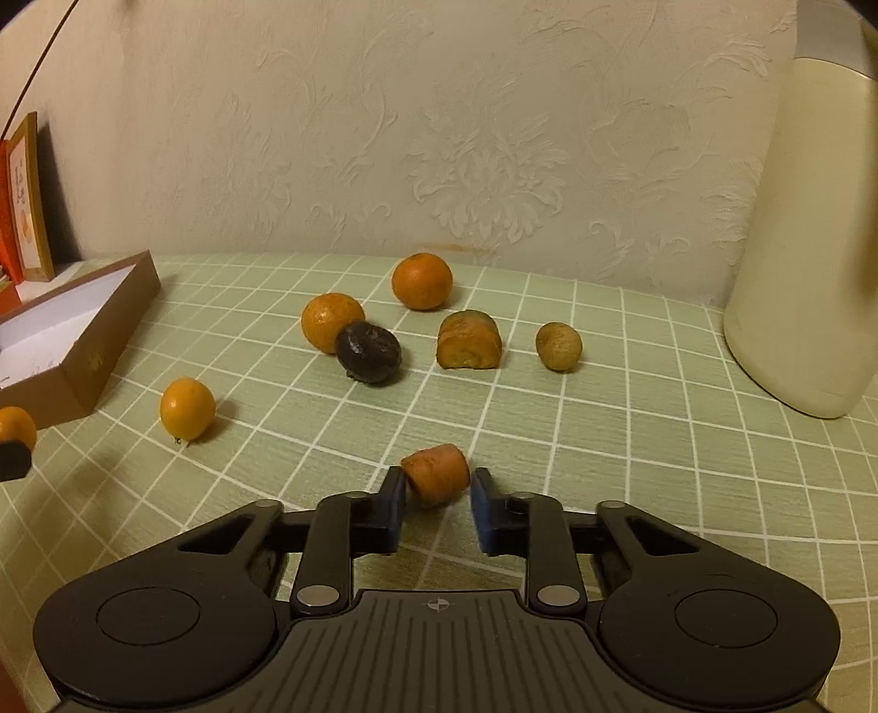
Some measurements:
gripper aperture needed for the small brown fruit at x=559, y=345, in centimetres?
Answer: 2.7 cm
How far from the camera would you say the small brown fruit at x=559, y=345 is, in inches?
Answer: 8.6 in
